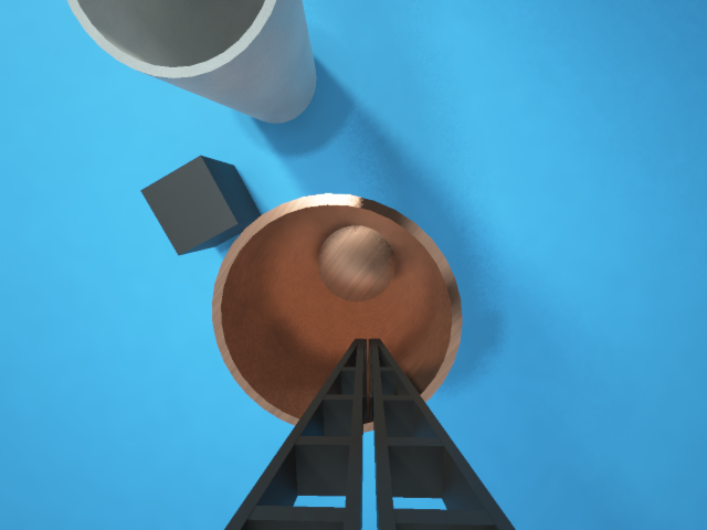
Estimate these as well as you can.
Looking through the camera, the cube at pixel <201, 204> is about 16.3 cm away.
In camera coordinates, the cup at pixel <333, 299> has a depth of 19.4 cm.
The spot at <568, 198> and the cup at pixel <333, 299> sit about 15.1 cm from each other.
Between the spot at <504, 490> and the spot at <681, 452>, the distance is 11.5 cm.
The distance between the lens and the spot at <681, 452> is 20.6 cm.
